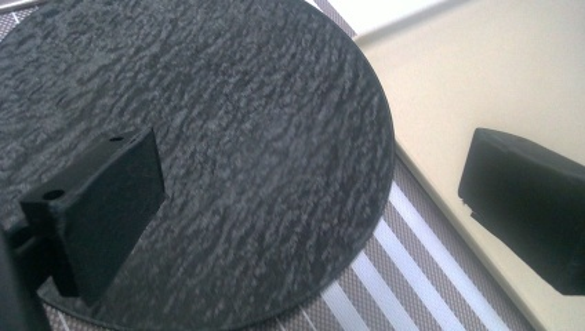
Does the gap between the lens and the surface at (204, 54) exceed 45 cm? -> No
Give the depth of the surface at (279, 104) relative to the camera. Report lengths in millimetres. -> 182 mm
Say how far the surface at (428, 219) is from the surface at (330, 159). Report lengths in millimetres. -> 74 mm
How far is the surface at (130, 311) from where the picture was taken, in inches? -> 4.7 in
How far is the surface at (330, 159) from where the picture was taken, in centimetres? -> 17.0 cm
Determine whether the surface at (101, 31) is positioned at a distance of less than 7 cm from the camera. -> No
